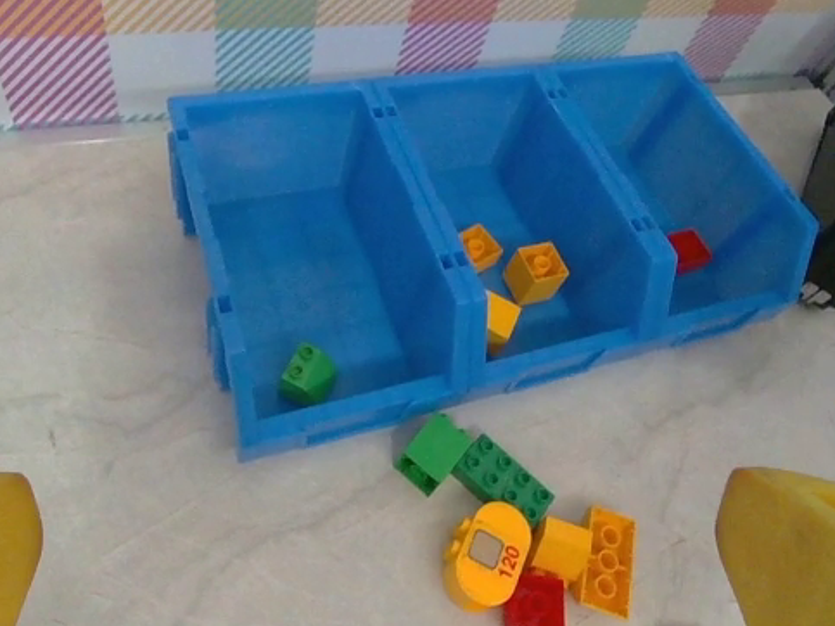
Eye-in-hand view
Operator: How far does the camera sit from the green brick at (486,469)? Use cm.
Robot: Approximately 45.9 cm.
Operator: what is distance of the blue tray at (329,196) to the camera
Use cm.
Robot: 58.6 cm, roughly.
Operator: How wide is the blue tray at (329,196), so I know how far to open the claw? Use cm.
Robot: Looks like 24.5 cm.
